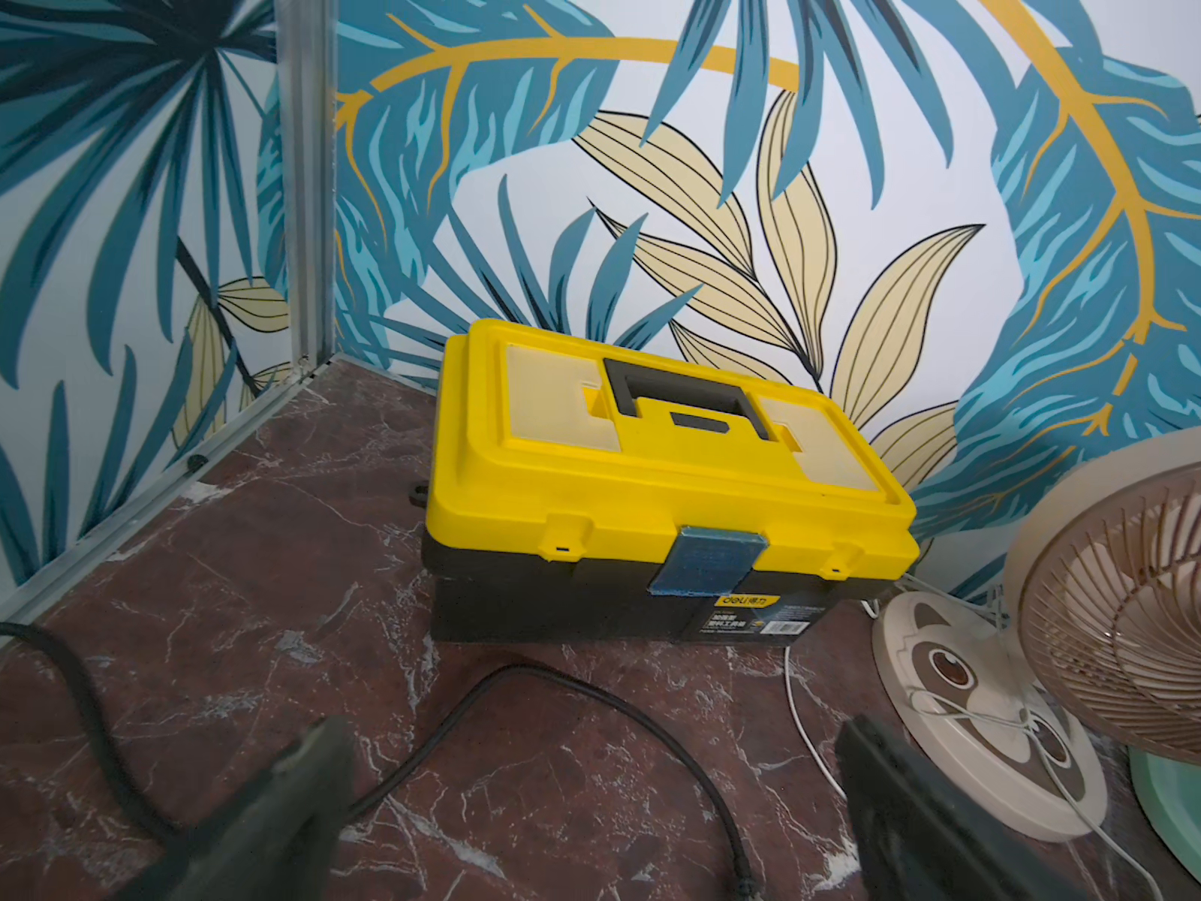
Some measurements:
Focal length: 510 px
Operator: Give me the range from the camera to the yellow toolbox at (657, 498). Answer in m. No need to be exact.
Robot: Approx. 0.29 m
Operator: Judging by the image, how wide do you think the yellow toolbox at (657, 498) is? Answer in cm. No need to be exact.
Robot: Approx. 20 cm
